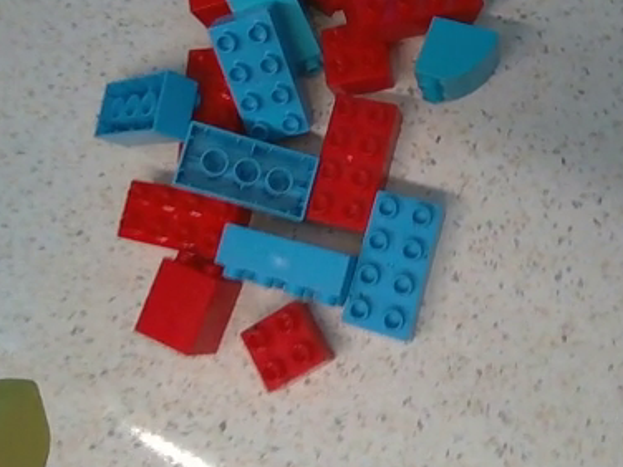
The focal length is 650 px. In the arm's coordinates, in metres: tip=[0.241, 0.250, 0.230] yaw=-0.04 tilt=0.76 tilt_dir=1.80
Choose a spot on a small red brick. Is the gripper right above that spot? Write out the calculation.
Small red brick: pixel (287, 345)
Going straight down, the gripper lands at: (454, 368)
Offset right in the image ≈ -0.075 m
Offset up in the image ≈ 0.012 m
Image right, in the arm's axes = (cos(yaw), sin(yaw)) = (cos(-0.04), sin(-0.04)) = (0.999, -0.040)
Image up, in the arm's axes = (-sin(yaw), cos(yaw)) = (0.040, 0.999)
Move = offset right × image right + offset up × image up = -0.075 × (0.999, -0.040) + 0.012 × (0.040, 0.999) = (-0.074, 0.015) m
Goal = tip + move = (0.241, 0.250) + (-0.074, 0.015) = (0.167, 0.265) m
Length of the move = √((-0.074)² + 0.015²) = 0.076 m
Lined up (within 0.02 m)? 0.076 ≥ 0.02, so no
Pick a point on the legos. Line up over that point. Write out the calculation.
Legos: pixel (290, 164)
Going straight down, the gripper lands at: (454, 368)
Offset right in the image ≈ -0.073 m
Offset up in the image ≈ 0.098 m
Image right, in the arm's axes = (cos(yaw), sin(yaw)) = (cos(-0.04), sin(-0.04)) = (0.999, -0.040)
Image up, in the arm's axes = (-sin(yaw), cos(yaw)) = (0.040, 0.999)
Move = offset right × image right + offset up × image up = -0.073 × (0.999, -0.040) + 0.098 × (0.040, 0.999) = (-0.069, 0.101) m
Goal = tip + move = (0.241, 0.250) + (-0.069, 0.101) = (0.172, 0.351) m
Length of the move = √((-0.069)² + 0.101²) = 0.122 m
Lined up before moving (within 0.02 m)? 0.122 ≥ 0.02, so no
